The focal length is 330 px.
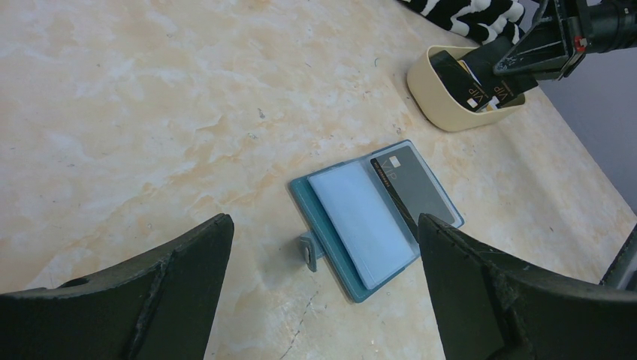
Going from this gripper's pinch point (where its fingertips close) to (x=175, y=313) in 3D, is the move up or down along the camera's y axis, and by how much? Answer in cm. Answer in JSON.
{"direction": "down", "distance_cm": 1.9}

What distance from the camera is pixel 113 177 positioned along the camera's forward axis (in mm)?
198

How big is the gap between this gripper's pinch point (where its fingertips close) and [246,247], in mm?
90

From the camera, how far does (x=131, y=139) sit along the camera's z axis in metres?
0.213

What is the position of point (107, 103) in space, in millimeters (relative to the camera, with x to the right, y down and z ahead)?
(-146, -51, 216)

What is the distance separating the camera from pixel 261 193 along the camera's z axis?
9.47 inches

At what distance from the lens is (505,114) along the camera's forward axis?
0.430 metres

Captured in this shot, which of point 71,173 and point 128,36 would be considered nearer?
point 71,173

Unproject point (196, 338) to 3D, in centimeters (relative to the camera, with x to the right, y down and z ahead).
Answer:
(-4.3, 5.4, 10.9)

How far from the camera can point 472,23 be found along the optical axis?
21.66 inches

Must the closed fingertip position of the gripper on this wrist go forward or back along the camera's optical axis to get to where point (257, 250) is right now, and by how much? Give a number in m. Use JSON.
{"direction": "forward", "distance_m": 0.071}

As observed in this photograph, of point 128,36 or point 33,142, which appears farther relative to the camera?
point 128,36

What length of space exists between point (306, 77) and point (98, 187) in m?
0.203

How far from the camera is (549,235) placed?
1.317 feet

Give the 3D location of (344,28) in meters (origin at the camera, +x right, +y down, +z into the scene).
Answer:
(0.025, -0.184, 0.391)

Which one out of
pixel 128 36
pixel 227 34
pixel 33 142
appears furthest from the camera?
pixel 227 34

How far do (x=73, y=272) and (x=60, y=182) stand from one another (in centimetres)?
5.3

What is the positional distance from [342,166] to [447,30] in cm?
39.8

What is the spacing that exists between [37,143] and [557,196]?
1.871 feet

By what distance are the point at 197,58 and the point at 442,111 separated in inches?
10.18

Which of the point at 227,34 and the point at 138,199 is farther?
the point at 227,34

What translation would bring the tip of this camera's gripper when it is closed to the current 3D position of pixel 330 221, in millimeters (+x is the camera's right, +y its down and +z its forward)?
(5, 12, 97)

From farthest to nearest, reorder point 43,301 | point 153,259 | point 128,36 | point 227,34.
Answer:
point 227,34, point 128,36, point 153,259, point 43,301

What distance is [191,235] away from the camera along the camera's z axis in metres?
0.113

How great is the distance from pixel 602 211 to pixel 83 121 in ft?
2.206

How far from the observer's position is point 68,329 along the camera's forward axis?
0.056 metres

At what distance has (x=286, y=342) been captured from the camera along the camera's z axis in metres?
0.203
